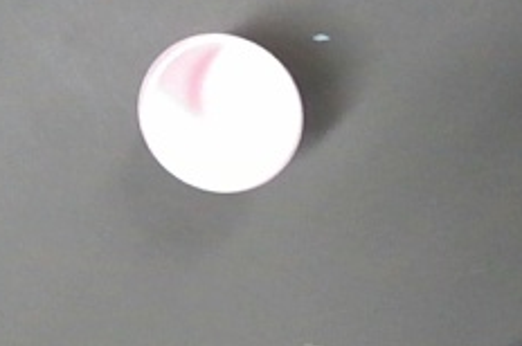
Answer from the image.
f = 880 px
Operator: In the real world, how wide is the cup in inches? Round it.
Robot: roughly 3 in
